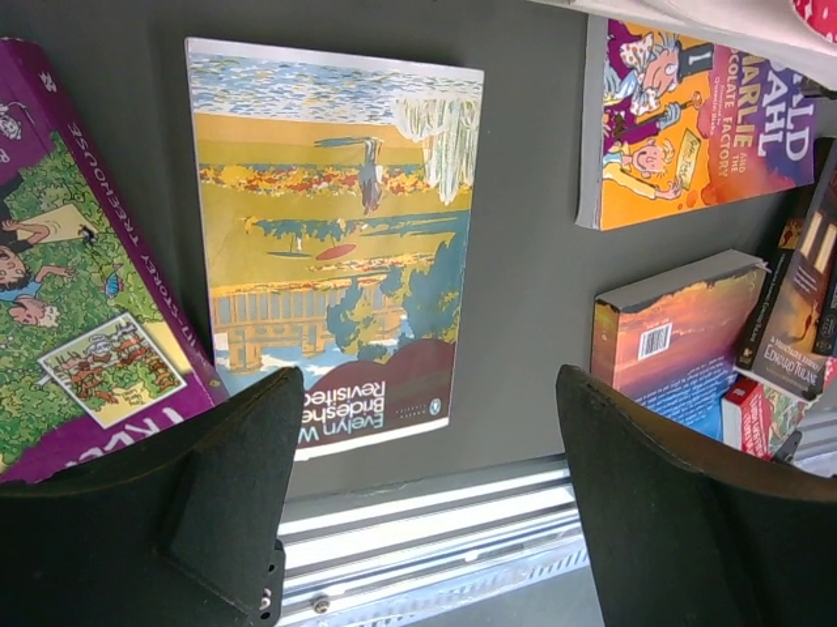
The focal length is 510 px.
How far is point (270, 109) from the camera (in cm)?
20.1
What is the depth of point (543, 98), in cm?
28.1
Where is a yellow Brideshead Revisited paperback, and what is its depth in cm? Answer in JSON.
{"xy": [334, 235], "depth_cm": 23.3}
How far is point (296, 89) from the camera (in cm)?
20.2
